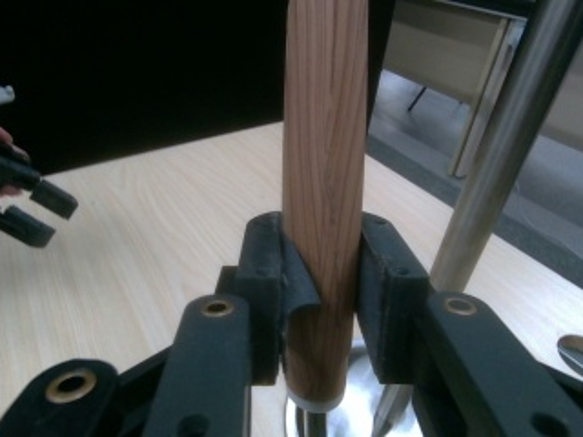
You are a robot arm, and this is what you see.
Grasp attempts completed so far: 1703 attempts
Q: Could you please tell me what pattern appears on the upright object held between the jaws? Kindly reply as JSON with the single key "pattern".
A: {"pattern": "wood grain"}
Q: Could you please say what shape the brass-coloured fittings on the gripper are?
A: Round, like rings
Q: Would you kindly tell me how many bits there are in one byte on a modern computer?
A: Eight bits
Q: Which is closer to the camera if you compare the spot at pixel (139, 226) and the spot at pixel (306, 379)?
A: The spot at pixel (306, 379)
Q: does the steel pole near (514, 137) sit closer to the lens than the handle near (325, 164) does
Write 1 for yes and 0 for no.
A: 0
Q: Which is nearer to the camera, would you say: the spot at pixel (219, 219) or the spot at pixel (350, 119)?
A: The spot at pixel (350, 119)
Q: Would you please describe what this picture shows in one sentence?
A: A dark gripper holds a brown, wood-grained handle upright over a pale tabletop, with a slanted metal pole to the right and part of another dark gripper at the left edge.
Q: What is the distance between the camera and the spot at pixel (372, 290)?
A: About 84 millimetres
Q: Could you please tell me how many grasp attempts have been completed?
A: 1703 attempts
